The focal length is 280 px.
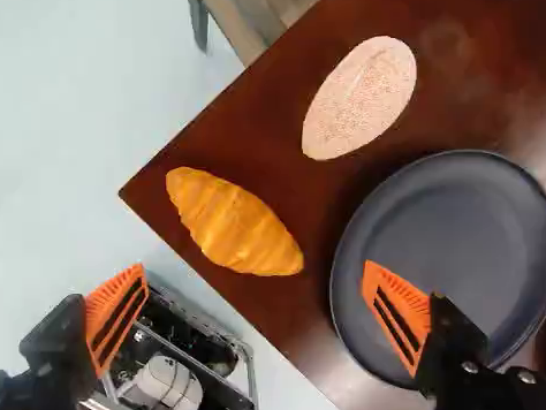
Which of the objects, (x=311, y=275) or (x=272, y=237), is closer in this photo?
(x=272, y=237)

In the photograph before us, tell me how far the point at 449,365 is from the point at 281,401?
52.20 inches

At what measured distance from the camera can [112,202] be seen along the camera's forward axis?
96.0 centimetres

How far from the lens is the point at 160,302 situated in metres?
0.946

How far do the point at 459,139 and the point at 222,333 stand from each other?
1016 mm

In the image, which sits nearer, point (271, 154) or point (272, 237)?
point (272, 237)

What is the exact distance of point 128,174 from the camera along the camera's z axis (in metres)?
0.956

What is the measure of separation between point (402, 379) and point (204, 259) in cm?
24.9

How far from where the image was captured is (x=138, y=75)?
91.9 centimetres

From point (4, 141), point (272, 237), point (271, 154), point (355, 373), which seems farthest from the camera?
point (4, 141)

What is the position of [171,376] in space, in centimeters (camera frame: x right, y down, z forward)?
(-24.4, 41.0, 62.8)

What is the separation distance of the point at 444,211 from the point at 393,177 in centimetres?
7.1

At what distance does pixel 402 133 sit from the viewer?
27.6 centimetres

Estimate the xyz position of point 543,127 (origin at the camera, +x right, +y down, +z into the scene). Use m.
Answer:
(0.277, -0.080, 0.296)

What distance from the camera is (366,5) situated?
0.840 feet

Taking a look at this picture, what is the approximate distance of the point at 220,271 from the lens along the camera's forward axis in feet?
0.870

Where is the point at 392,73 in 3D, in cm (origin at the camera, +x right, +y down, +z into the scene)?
(8.5, -9.4, 20.6)

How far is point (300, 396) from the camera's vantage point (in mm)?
1183

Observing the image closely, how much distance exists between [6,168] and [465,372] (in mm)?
1297

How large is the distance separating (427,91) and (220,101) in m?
0.196

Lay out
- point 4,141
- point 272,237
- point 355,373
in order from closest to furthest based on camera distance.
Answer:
point 272,237 < point 355,373 < point 4,141

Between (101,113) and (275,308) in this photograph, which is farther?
(101,113)

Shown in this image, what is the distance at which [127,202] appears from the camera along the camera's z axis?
0.244 m
